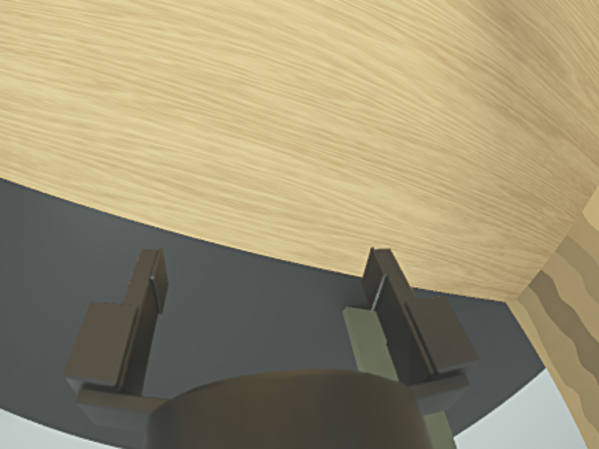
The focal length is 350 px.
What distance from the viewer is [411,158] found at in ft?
1.176

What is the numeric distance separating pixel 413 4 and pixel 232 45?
172 mm

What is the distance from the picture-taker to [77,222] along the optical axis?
128.1cm

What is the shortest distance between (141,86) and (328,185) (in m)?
0.211

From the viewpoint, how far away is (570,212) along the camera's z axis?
18.39 inches

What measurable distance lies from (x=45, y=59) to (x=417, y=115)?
1.221ft

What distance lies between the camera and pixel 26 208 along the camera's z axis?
120.0cm

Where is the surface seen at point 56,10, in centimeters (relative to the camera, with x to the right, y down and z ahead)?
(-21.2, -18.8, 21.0)

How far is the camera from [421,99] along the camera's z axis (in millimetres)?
320

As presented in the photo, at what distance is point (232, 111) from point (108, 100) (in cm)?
11.9

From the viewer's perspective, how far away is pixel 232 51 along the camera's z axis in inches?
10.53

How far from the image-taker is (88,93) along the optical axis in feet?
0.866

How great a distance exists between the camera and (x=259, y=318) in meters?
1.773

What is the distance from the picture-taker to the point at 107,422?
0.088 metres

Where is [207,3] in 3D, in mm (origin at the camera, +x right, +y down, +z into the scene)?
(-72, -183, 239)

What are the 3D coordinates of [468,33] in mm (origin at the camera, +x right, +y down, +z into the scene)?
(176, -183, 283)

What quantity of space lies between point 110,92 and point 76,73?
0.040 metres
